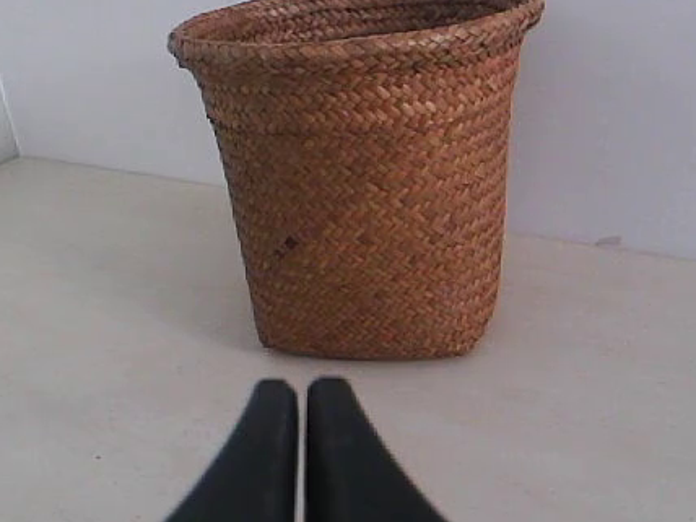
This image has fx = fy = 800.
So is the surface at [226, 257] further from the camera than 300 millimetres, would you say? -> Yes
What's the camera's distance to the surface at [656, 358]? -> Roughly 56.8 centimetres
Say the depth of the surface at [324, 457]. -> Roughly 9.4 centimetres
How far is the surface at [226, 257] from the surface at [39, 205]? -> Roughly 31.5 centimetres
